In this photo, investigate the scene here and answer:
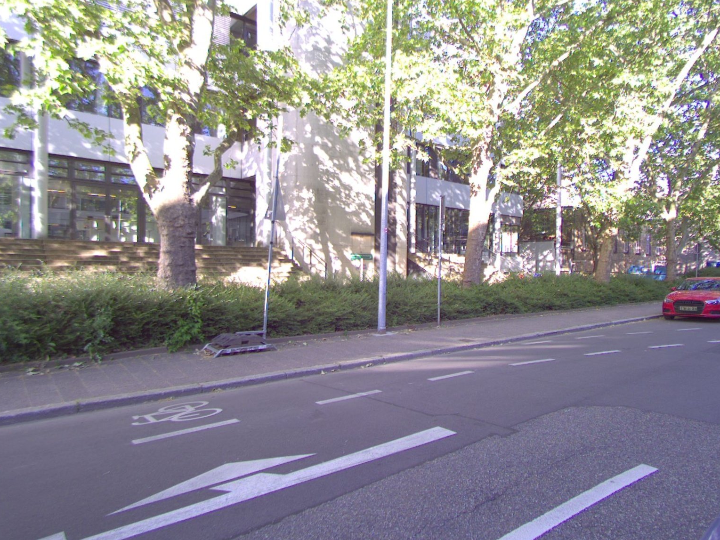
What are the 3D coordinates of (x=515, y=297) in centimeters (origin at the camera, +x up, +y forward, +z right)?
(-85, 1518, 511)

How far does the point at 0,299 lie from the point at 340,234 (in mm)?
14081

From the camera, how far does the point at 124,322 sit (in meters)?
7.61

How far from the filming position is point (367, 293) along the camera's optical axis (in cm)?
1156

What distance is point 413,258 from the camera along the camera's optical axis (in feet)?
76.8

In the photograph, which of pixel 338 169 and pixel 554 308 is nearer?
pixel 554 308

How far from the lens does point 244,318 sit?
347 inches

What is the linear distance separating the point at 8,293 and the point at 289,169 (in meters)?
13.3

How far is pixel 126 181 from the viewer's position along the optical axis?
26.6 meters

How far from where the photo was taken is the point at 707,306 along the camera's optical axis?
14305 mm

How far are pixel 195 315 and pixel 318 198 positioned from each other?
11617mm

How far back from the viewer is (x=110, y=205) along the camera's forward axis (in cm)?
1911

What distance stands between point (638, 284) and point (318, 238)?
15.1 metres

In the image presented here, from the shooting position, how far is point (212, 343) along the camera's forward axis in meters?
8.12

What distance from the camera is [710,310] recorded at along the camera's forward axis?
14.3 metres

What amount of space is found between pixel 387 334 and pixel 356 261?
409 inches

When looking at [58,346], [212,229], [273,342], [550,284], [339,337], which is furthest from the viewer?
[212,229]

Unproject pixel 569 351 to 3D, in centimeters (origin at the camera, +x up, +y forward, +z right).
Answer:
(-149, 879, 397)

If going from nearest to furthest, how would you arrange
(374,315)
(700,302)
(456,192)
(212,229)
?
(374,315)
(700,302)
(212,229)
(456,192)

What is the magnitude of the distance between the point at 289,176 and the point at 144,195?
1080 cm

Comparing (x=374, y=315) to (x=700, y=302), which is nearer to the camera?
(x=374, y=315)

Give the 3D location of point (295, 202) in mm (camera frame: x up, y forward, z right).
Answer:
(2663, 19130, -2633)
